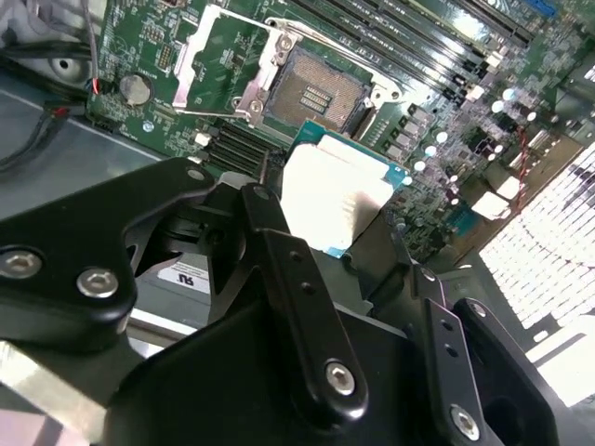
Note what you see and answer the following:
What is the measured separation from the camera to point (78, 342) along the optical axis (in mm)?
60

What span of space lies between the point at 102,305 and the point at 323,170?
0.100m

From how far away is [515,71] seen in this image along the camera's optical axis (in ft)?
0.800

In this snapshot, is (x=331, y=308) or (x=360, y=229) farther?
(x=360, y=229)

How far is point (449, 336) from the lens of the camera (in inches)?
3.61

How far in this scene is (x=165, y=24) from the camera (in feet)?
0.760

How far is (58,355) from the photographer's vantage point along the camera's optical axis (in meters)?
0.060

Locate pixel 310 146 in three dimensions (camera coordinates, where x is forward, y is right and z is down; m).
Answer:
(0.139, 0.005, -0.028)

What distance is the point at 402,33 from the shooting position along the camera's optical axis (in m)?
0.231

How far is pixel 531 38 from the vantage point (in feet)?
0.758

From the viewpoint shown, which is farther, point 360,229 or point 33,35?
point 33,35

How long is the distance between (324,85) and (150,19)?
119mm

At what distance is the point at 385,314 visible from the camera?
12.2 cm

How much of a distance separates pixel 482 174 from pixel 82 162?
0.944 feet

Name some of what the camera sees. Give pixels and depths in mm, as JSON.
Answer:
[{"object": "cpu cover", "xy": [194, 48], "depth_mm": 192}]

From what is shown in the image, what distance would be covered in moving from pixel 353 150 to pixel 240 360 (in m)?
0.099

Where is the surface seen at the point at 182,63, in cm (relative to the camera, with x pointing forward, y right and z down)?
(19.2, -6.0, -8.2)
